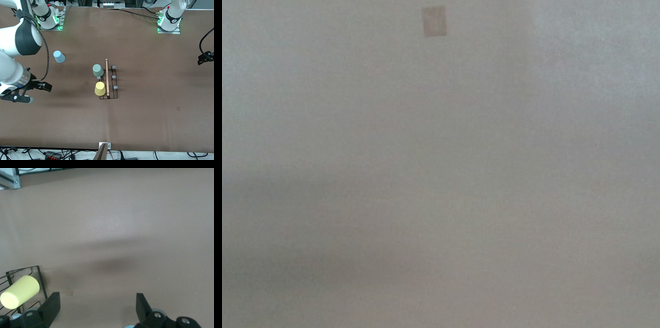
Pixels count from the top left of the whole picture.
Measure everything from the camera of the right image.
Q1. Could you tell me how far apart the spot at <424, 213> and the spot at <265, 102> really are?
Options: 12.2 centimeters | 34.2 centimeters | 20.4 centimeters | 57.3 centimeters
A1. 20.4 centimeters

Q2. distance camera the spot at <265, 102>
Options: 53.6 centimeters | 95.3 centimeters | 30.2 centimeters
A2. 53.6 centimeters

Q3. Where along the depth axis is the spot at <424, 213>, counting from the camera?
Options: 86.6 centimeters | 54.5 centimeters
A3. 54.5 centimeters

